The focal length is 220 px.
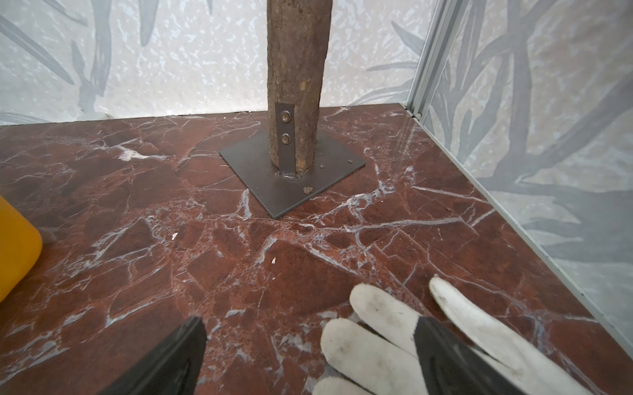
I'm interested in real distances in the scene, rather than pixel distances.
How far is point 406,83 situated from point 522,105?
20.2 centimetres

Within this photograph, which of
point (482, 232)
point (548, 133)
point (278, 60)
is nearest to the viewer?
point (278, 60)

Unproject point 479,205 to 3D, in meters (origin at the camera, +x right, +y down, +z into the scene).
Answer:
(0.194, 0.006, 0.252)

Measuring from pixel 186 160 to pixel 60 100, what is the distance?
283 millimetres

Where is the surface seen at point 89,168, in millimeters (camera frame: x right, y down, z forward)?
(-280, -37, 284)

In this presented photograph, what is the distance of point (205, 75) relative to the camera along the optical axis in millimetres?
383

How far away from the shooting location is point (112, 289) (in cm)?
18.4

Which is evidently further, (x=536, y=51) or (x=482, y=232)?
(x=536, y=51)

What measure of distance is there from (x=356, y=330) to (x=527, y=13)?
386mm

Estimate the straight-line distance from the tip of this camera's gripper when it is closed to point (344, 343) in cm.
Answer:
7.9

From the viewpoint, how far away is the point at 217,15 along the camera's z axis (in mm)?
334

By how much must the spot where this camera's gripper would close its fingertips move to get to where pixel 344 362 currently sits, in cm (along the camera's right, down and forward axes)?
(2.3, 5.2, 5.4)

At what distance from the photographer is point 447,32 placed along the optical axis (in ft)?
1.185

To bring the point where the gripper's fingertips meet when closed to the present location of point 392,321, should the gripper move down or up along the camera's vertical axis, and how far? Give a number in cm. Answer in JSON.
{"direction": "down", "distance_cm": 3.4}

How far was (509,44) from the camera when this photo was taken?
0.287m

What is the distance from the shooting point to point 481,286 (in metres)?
0.190

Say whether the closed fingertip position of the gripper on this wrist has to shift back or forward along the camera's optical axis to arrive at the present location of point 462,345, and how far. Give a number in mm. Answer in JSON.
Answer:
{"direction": "back", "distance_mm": 21}

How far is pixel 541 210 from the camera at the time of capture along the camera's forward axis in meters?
0.268

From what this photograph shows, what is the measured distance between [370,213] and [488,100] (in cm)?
25.7

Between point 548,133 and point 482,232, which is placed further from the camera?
point 548,133

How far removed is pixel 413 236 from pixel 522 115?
221 millimetres

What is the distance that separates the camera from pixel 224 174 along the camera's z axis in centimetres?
27.9

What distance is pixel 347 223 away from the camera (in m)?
0.232

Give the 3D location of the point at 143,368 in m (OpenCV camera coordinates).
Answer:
(-0.049, 0.047, 0.066)

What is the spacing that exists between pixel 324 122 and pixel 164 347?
0.344 metres

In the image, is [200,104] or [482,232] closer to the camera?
[482,232]

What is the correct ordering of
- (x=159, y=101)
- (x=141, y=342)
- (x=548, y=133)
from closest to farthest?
1. (x=141, y=342)
2. (x=548, y=133)
3. (x=159, y=101)
